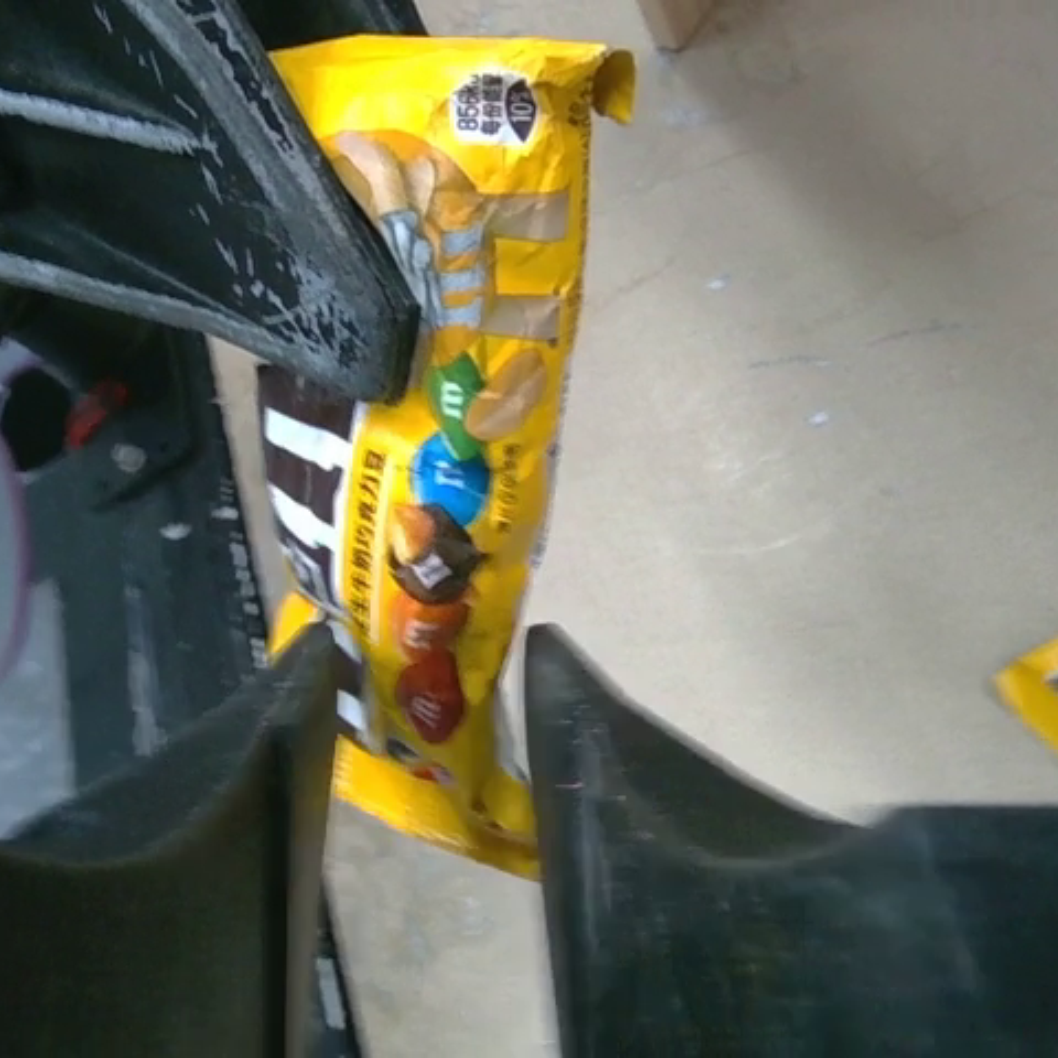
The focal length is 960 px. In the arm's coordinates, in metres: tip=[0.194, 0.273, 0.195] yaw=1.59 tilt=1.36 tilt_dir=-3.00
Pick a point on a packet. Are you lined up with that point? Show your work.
Packet: at (452, 120)
Spot straight below the gripper: (430, 642)
Gap right in the image ≈ 0.038 m
Gap up in the image ≈ 0.033 m
Image right, in the arm's axes = (cos(yaw), sin(yaw)) = (cos(1.59), sin(1.59)) = (-0.019, 1.000)
Image up, in the arm's axes = (-sin(yaw), cos(yaw)) = (-1.000, -0.019)
Move = gap right × image right + gap up × image up = 0.038 × (-0.019, 1.000) + 0.033 × (-1.000, -0.019) = (-0.034, 0.037) m
Target = tip + move = (0.194, 0.273) + (-0.034, 0.037) = (0.160, 0.310) m
Distance to move = √((-0.034)² + 0.037²) = 0.050 m
Lined up (within 0.02 m)? 0.050 ≥ 0.02, so no
